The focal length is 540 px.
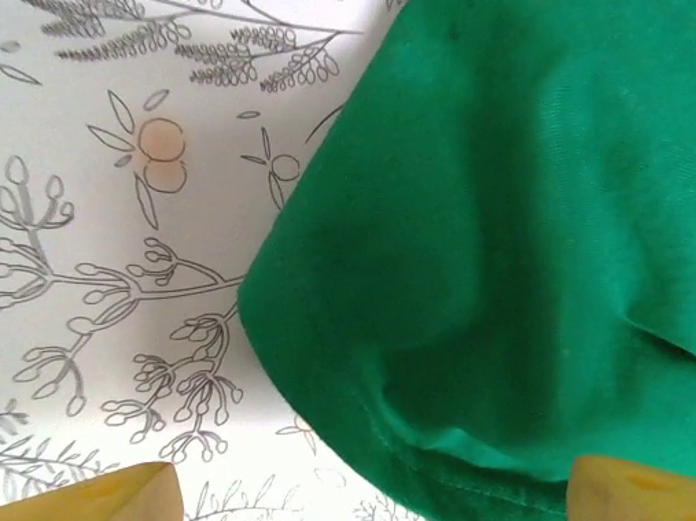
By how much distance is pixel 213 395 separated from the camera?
5.18 inches

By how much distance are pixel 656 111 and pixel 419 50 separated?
6.0 cm

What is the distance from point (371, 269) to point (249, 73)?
0.055 metres

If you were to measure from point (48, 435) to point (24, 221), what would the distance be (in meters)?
0.051

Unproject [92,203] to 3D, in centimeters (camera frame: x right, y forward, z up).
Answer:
(-5.9, 12.6, 1.3)

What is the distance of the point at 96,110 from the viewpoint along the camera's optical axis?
0.413ft

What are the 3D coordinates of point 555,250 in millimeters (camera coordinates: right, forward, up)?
(48, 123, 2)

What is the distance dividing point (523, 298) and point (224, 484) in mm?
87

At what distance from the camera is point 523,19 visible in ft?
0.413

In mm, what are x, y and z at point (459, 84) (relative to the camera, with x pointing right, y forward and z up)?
(27, 129, 42)

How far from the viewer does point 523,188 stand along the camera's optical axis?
125 mm

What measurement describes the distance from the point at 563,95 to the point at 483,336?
59 mm

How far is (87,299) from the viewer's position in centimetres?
12.7

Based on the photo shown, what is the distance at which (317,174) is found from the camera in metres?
0.127

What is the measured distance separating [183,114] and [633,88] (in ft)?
0.353

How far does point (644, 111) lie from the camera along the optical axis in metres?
0.127

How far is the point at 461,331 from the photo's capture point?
5.06 inches

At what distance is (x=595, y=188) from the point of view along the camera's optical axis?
0.125 metres
